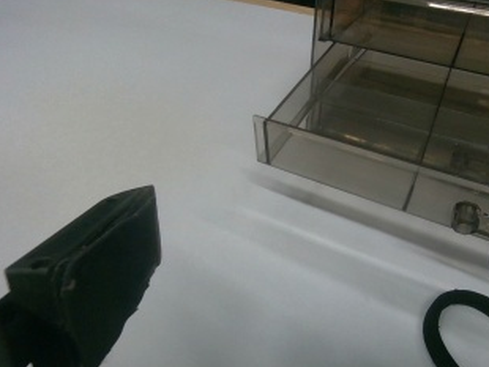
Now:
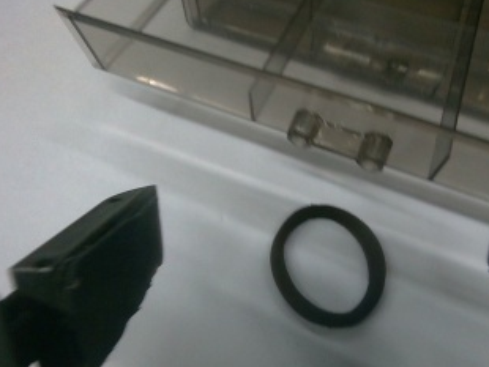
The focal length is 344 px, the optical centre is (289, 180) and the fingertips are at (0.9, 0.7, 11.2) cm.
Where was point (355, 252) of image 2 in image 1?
out of view
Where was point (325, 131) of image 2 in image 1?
[484, 220]
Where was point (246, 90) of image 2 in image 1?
[410, 183]
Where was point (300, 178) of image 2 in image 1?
[431, 266]
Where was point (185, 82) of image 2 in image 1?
[333, 174]
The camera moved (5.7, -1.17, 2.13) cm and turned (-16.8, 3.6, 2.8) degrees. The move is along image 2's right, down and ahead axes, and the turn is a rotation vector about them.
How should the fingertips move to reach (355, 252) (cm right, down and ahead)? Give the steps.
Same point in image 1: out of view, so can't triangulate
Depth by eye ~ 14.5 cm
Right of the camera = (x - centre x) * depth / focal length = (355 - 289) * 14.5 / 344 = 2.8 cm
Down from the camera = (y - centre y) * depth / focal length = (252 - 180) * 14.5 / 344 = 3.0 cm
Offset = (right, down, depth) - fingertips = (2.8, 3.0, 14.5) - (0.9, 0.7, 11.2) = (1.9, 2.3, 3.3) cm
Between the fingers? no
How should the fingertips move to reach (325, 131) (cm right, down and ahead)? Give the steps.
Same point in image 1: (484, 220)
Lens distortion: small
Corrected for the turn = (484, 220) rotated by (16.8, -3.6, -2.8) degrees = (458, 110)
Disparity in x = 458 - 325 = 133 px
Pixels from centre = 458 - 289 = 169 px
Depth = (focal length * move right - pixels from centre * move ahead) / disparity = (344 * 5.7 - 169 * 2.13) / 133 = (1960.8 - 359.97) / 133 = 1600.83 / 133 = 12.0 cm
Right of the camera = (x - centre x) * depth / focal length = (325 - 289) * 12.0 / 344 = 1.3 cm
Down from the camera = (y - centre y) * depth / focal length = (131 - 180) * 12.0 / 344 = -1.7 cm
Offset = (right, down, depth) - fingertips = (1.3, -1.7, 12.0) - (0.9, 0.7, 11.2) = (0.4, -2.4, 0.8) cm
Between the fingers? no
